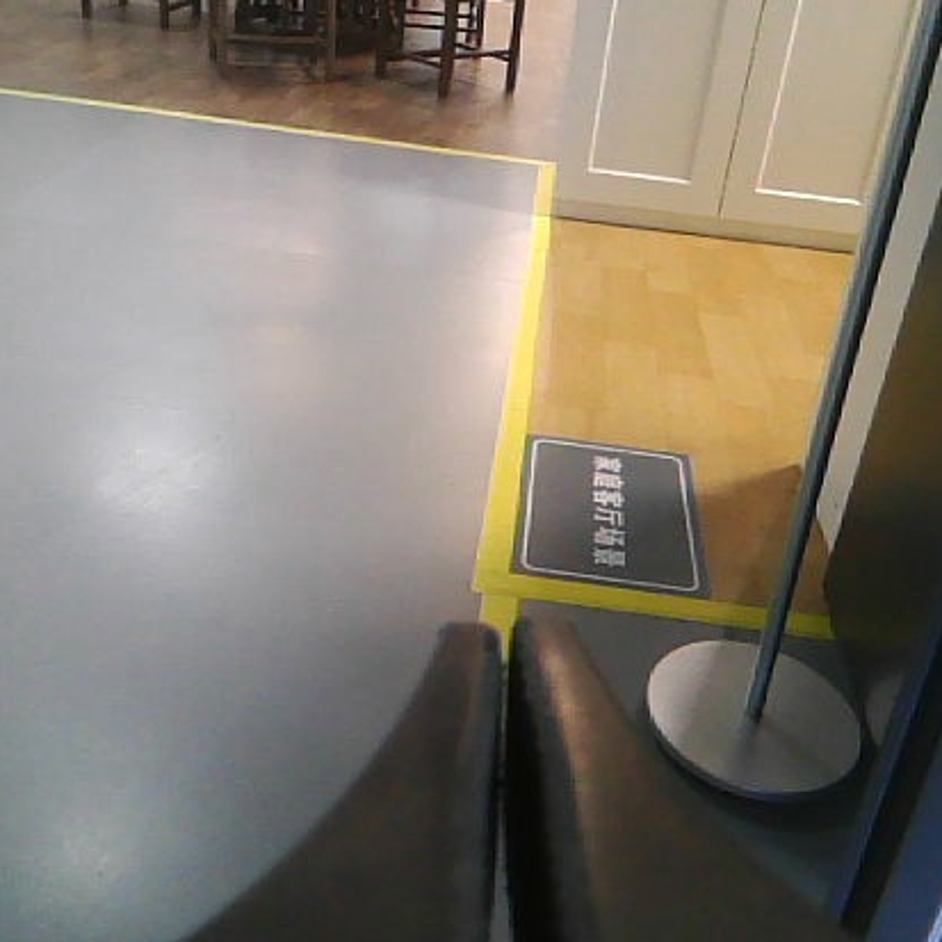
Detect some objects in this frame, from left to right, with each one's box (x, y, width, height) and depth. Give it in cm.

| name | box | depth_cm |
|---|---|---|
| black floor sign | [513, 436, 194, 159] | 188.1 |
| metal pole stand | [648, 641, 214, 160] | 139.7 |

